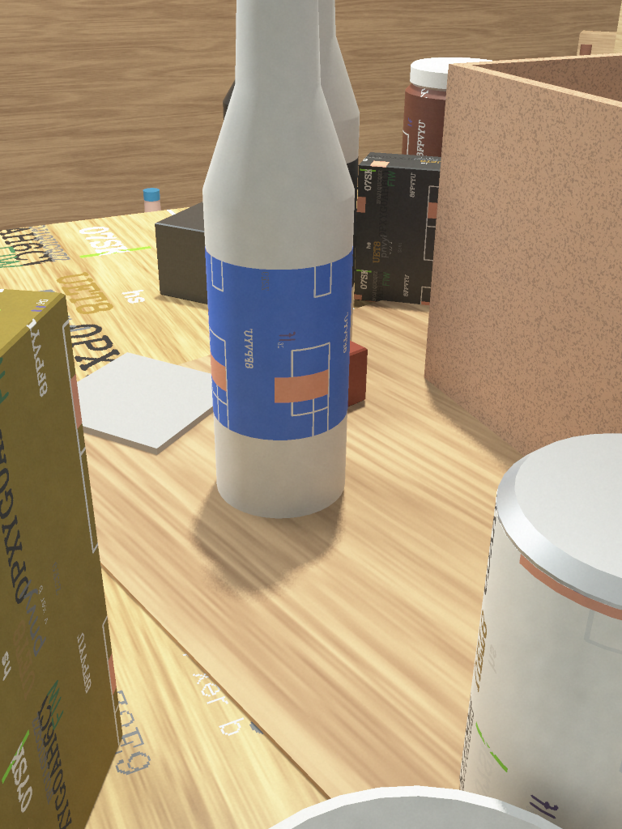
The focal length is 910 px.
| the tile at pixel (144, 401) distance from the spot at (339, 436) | 135 mm. |
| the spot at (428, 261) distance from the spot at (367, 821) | 434 mm. |
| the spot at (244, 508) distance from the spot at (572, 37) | 3315 mm. |
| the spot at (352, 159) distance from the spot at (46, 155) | 2457 mm. |
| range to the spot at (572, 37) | 3250 mm. |
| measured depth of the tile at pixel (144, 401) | 484 mm. |
